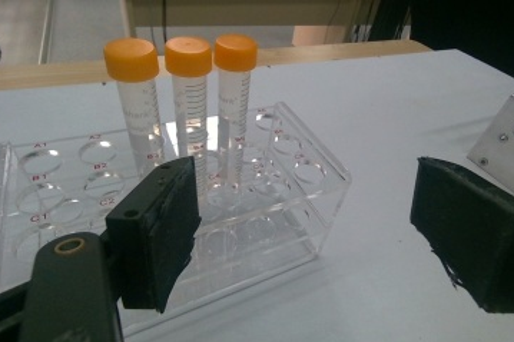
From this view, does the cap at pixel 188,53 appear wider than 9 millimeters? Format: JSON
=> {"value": true}
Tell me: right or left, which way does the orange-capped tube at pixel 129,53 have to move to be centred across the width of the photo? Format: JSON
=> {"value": "right"}
